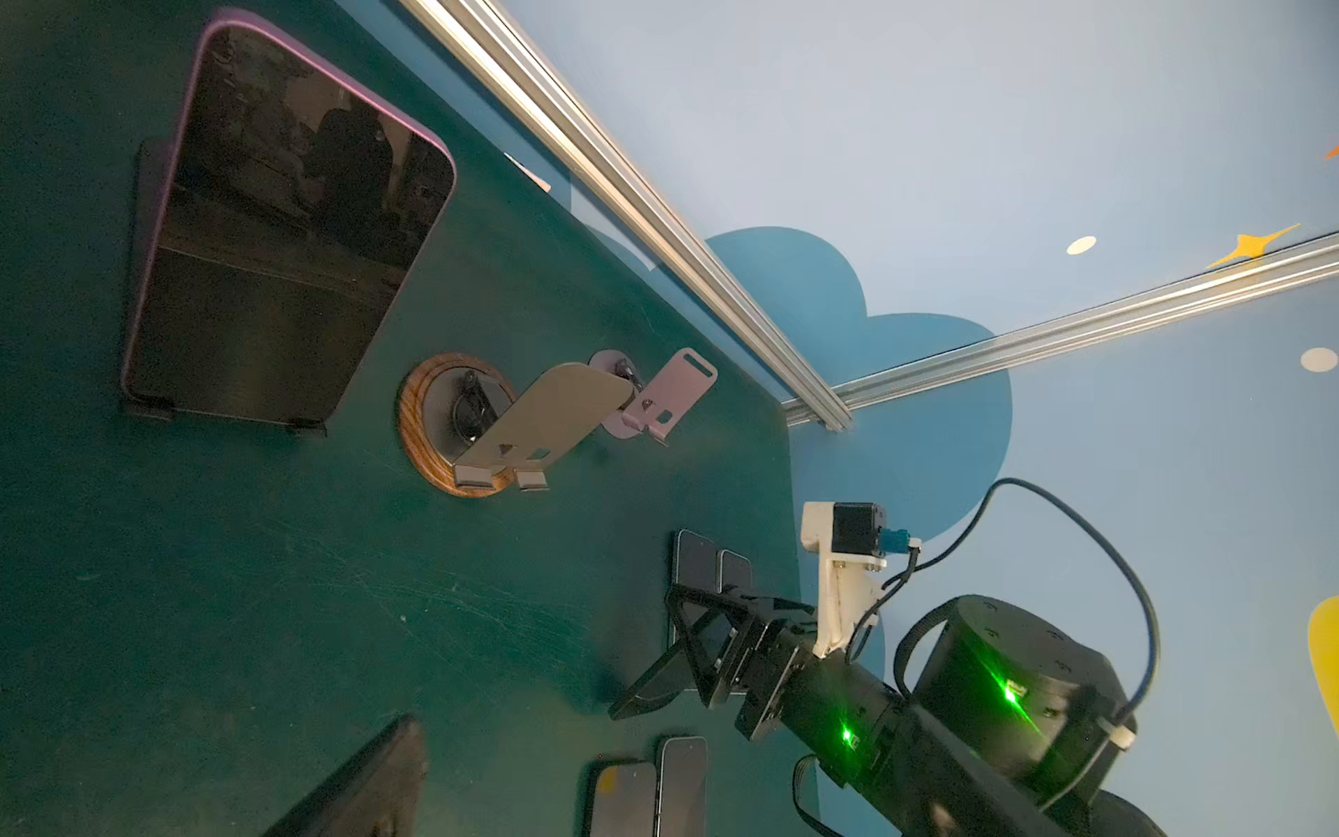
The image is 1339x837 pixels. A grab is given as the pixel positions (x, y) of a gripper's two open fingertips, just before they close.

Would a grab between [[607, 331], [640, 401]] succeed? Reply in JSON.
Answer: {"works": false, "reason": "misses"}

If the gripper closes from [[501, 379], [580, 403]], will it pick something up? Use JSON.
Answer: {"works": false, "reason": "finger_hits_object"}

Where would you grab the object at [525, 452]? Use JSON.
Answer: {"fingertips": [[549, 355], [587, 441]]}

